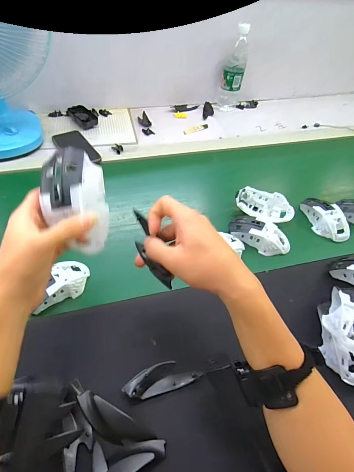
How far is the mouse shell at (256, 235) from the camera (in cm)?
52.8
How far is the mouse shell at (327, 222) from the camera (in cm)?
56.7
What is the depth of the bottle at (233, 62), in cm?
85.2
